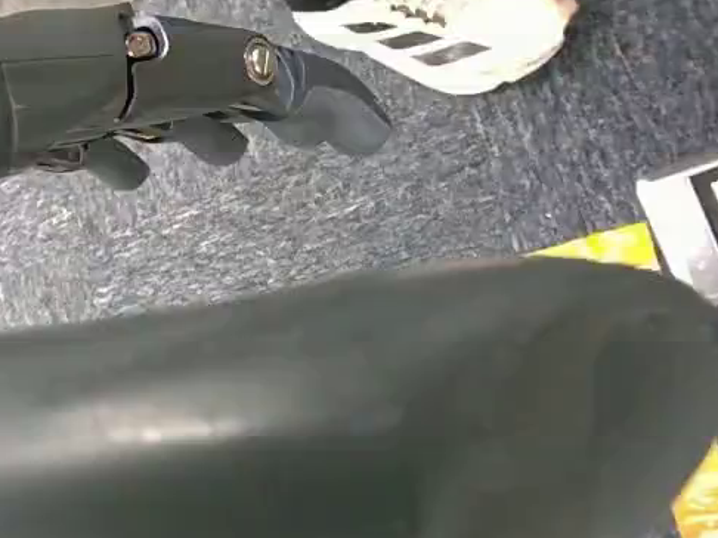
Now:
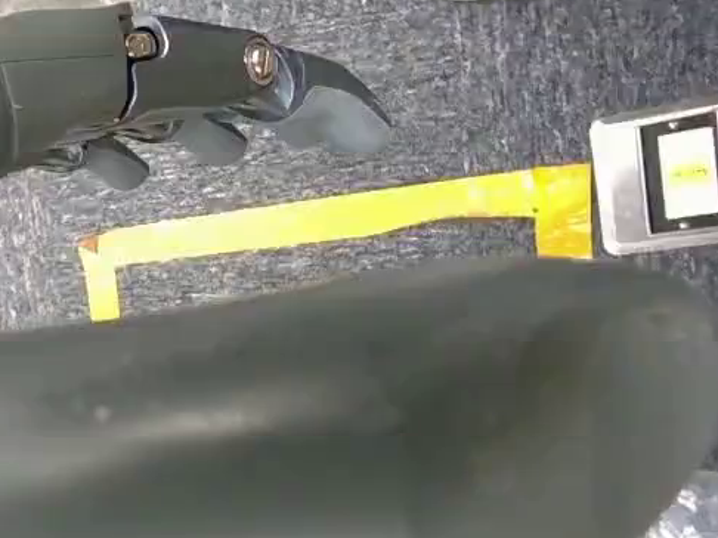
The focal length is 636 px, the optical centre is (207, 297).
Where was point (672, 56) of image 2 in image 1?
[703, 106]
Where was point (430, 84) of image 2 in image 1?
[462, 174]
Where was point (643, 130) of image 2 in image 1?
[694, 180]
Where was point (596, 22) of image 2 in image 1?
[614, 90]
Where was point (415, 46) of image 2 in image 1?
[439, 142]
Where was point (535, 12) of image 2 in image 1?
[551, 91]
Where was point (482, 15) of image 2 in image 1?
[499, 103]
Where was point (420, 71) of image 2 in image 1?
[449, 164]
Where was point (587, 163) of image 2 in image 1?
[642, 222]
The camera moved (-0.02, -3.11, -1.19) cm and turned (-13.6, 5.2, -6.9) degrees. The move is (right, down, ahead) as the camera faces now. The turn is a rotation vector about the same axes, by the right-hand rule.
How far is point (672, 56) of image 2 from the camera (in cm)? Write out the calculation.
Match in image 1: (703, 106)
Lens distortion: too large to triangulate
Depth ~ 51.0 cm
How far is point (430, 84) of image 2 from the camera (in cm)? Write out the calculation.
Match in image 1: (462, 174)
Lens distortion: small
Without the rotation = (462, 174) rotated by (13.6, -5.2, 6.9) degrees = (435, 45)
Parallax in y = 45 - 84 = -39 px
Pixels from centre = 45 - 297 = -252 px
Depth = (focal length * move down - pixels from centre * move ahead) / parallax = (636 * (-3.11) - (-252) * (-1.19)) / (-39) = (-1977.96 - 299.88) / (-39) = -2277.84 / (-39) = 58.4 cm
